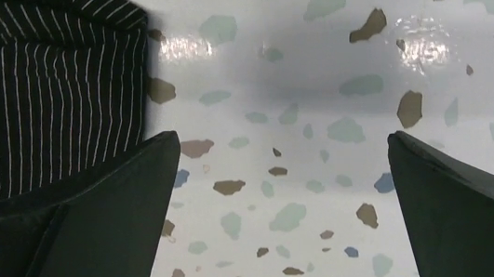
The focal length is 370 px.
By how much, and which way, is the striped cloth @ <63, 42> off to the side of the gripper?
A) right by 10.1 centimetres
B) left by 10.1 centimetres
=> B) left by 10.1 centimetres
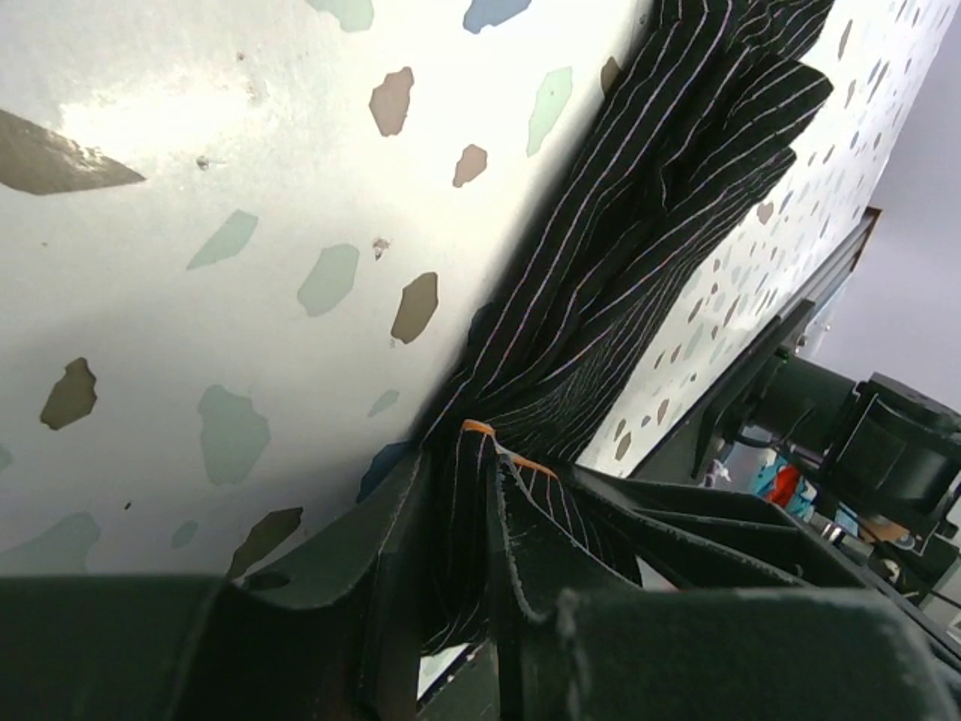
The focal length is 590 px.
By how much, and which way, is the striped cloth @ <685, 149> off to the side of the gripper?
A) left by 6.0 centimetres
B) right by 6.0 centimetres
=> B) right by 6.0 centimetres
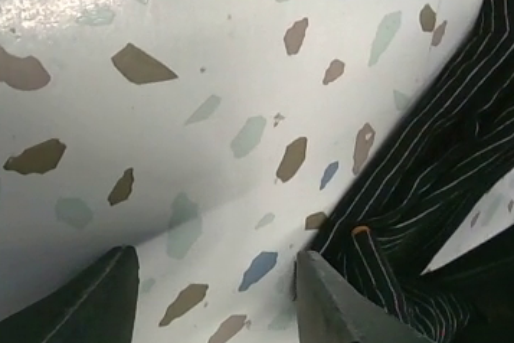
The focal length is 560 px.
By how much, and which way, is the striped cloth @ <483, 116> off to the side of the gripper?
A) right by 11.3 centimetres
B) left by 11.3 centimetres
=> A) right by 11.3 centimetres
